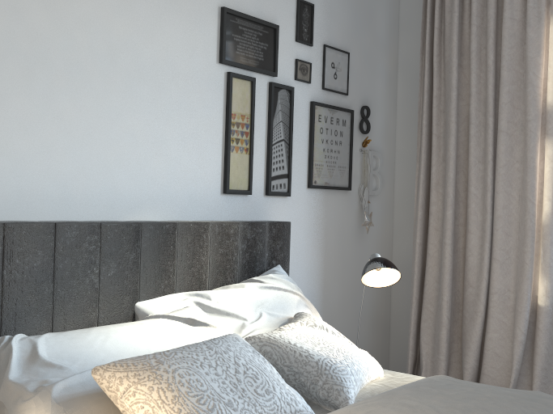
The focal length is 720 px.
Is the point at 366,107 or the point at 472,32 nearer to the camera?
the point at 472,32

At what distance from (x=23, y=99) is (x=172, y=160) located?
0.66 metres

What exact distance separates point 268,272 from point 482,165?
1.31 m

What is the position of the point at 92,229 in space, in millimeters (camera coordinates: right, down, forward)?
(-575, 69, 2238)

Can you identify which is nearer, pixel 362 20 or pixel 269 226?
pixel 269 226

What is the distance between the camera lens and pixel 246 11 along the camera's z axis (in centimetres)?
303

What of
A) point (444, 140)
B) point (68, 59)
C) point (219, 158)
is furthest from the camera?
point (444, 140)

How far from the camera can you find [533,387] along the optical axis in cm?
332

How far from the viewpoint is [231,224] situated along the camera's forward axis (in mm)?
2748

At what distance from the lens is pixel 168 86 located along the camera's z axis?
2691 millimetres

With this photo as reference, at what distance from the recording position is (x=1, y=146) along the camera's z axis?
7.08 feet

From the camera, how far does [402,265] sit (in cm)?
405

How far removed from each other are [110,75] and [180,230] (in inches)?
23.4

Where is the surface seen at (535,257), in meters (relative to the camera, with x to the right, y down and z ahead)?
(1.22, 0.24, 3.39)

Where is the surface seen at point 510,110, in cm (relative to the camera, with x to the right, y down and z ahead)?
(112, -46, 343)

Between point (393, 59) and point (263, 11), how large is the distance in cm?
116

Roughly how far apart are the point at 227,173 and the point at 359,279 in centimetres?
120

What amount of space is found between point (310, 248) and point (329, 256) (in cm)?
18

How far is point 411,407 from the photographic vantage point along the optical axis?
6.06 ft

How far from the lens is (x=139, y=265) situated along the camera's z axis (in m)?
2.40

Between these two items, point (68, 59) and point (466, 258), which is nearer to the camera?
point (68, 59)

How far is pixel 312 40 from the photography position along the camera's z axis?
3.40 m

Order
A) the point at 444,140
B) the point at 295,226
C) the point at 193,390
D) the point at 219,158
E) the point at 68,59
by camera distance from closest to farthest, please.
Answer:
the point at 193,390 → the point at 68,59 → the point at 219,158 → the point at 295,226 → the point at 444,140
